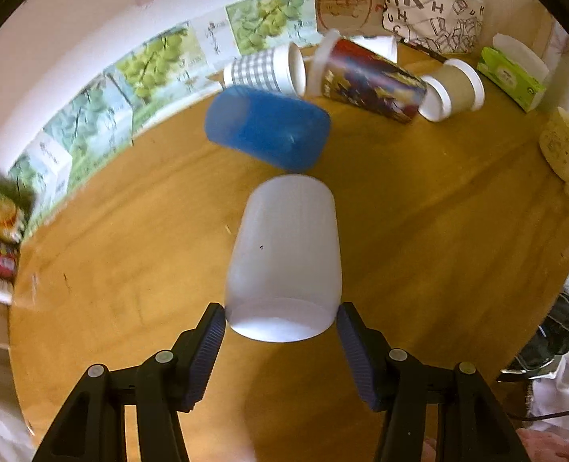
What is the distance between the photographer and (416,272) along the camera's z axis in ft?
0.595

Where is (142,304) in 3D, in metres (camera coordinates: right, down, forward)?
(-0.136, 0.069, 0.201)

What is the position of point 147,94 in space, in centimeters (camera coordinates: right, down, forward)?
(-23.7, -24.4, 33.4)

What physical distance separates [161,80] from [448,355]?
0.530 m

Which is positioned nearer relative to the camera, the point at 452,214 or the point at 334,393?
the point at 334,393

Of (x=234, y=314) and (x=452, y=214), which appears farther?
(x=452, y=214)

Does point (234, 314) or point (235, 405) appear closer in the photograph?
point (234, 314)

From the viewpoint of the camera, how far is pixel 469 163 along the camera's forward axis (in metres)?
0.216

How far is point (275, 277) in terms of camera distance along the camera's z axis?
0.327 ft

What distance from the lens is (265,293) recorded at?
0.098 meters

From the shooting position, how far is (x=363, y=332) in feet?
0.281

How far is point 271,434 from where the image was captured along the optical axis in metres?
0.145

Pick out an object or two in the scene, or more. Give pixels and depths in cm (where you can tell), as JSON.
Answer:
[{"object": "brown paper cup", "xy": [455, 91], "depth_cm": 19.7}, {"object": "blue cup", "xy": [266, 131], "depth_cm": 19.6}, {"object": "green tissue box", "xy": [513, 77]}, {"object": "picture-printed cup", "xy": [370, 81], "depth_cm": 20.1}, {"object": "checked cup", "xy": [266, 73], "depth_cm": 22.4}, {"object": "white frosted cup", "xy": [284, 250], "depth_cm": 10.7}]

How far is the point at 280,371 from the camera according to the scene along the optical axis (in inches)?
6.54

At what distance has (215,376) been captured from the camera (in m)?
0.169

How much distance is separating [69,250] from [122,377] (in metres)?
0.304

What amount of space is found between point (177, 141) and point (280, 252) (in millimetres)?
252

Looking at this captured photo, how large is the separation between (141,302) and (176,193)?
0.391 ft
